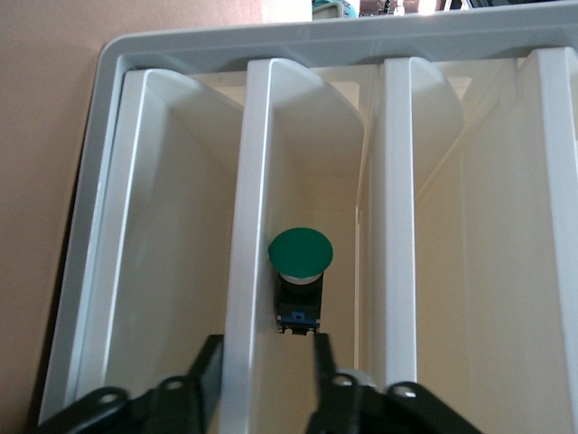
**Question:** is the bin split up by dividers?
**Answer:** yes, white dividers split it into several long slots.

**Question:** How far is the spot at pixel (19, 282) from where the picture was taken?
**Answer:** 14.2 cm

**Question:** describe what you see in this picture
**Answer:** a grey-rimmed container with tall white dividers sits on a brownish surface. a small part with a round green top and a black body is in one of the slots, and the rest of the slots look empty. two black gripper fingers reach in from the bottom of the view.

**Question:** If you measured from the camera, would the button at (301, 251) or the spot at pixel (200, 390) be closer?
**Answer:** The spot at pixel (200, 390)

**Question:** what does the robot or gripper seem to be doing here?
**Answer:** picking or placing a part in a divided bin

